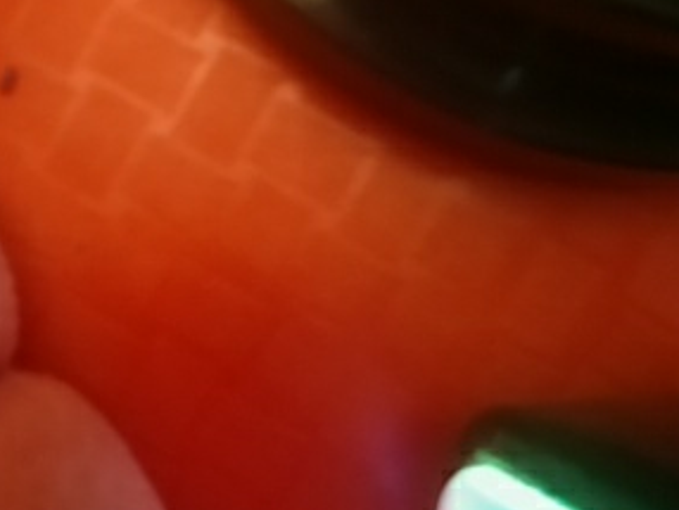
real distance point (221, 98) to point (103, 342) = 1 inch
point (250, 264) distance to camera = 3 inches
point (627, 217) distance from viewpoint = 3 inches
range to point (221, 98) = 3 inches
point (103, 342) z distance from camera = 3 inches
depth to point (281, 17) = 3 inches
